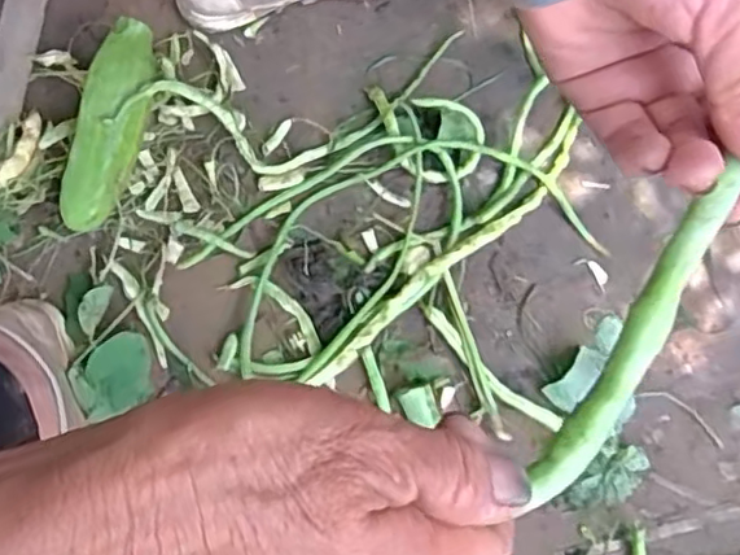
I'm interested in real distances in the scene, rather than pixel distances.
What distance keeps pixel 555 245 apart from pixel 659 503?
0.21 metres

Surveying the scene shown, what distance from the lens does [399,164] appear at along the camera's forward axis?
0.63 m

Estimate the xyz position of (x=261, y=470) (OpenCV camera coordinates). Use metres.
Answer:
(-0.029, 0.047, 0.193)

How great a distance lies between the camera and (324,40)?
64.7 cm

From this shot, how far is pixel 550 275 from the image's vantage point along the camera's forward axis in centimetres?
65.5

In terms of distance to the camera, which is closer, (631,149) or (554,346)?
(631,149)

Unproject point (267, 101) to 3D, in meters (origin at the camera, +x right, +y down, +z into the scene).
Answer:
(-0.092, -0.156, 0.633)

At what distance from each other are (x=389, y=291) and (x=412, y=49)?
221 mm

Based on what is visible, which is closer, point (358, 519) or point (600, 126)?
point (358, 519)

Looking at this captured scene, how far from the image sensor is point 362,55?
2.136 ft

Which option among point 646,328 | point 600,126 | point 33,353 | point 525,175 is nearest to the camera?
point 646,328

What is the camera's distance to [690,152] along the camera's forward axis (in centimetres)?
23.7

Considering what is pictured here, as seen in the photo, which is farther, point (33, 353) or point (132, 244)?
point (132, 244)

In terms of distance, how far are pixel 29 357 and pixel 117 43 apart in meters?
0.25

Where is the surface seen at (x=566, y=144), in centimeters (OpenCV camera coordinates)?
(16.5, -11.8, 65.6)

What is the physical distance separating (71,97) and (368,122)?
0.864 ft

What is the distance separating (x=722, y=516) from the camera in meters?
0.65

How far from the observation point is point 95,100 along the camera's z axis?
550 millimetres

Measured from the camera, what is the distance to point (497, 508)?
0.741ft

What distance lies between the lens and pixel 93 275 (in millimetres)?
583

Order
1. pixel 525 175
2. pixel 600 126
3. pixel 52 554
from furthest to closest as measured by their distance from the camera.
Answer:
1. pixel 525 175
2. pixel 600 126
3. pixel 52 554

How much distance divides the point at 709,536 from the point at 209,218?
1.507ft

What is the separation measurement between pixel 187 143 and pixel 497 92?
0.918 feet
